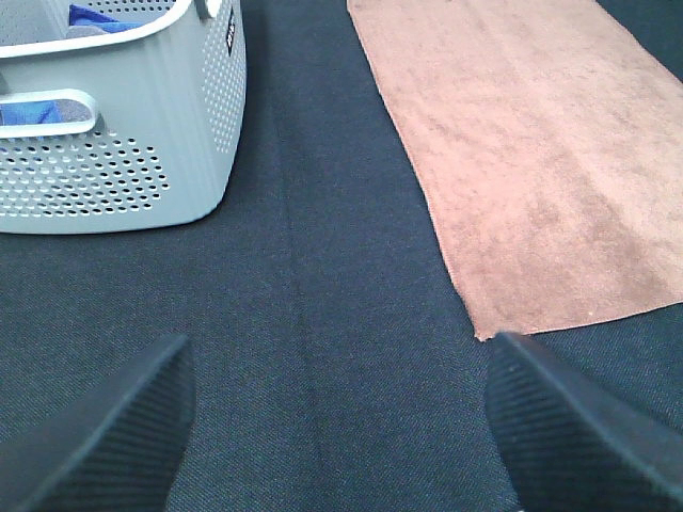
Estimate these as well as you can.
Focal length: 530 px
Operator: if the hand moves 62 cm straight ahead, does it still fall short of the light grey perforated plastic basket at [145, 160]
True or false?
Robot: False
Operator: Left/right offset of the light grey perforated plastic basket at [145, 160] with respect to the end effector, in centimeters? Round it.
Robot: 14 cm to the left.
